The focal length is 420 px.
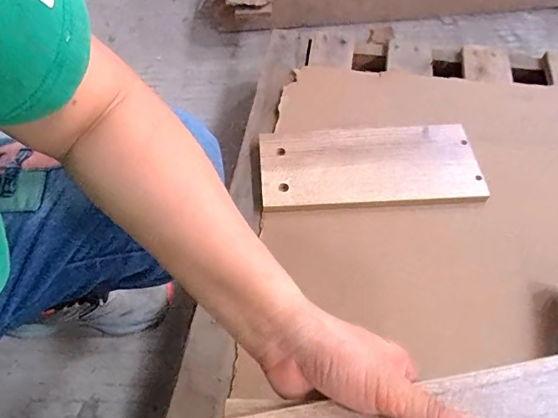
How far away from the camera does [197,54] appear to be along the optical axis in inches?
39.64

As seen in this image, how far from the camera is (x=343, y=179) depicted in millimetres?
580

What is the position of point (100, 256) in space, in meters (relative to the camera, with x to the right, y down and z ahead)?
(-0.148, 0.039, 0.340)

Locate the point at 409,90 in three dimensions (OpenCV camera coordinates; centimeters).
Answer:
(21.9, -20.1, 72.6)

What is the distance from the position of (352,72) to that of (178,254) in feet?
1.927

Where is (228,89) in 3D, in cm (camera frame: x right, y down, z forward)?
(-11.2, -26.3, 91.9)

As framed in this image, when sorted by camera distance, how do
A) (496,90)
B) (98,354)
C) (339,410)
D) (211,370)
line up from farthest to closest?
(496,90) > (98,354) > (211,370) > (339,410)

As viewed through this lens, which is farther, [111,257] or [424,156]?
[424,156]

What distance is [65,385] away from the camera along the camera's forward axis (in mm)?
570

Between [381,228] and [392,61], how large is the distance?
1.064ft

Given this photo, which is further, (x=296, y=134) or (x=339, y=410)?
(x=296, y=134)

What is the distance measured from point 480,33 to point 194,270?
0.985 meters

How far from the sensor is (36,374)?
1.890ft

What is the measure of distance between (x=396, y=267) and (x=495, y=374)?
11.96 inches

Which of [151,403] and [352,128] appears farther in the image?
[352,128]

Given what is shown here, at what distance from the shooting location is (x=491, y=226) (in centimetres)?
55.7

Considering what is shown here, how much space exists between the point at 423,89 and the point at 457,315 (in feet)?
1.251

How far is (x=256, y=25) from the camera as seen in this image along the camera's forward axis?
37.57 inches

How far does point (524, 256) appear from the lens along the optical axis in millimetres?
536

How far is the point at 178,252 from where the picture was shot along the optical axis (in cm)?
26.0

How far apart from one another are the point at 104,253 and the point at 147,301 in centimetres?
26.4

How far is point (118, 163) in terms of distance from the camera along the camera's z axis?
0.834 feet

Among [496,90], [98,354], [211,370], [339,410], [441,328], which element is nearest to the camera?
[339,410]
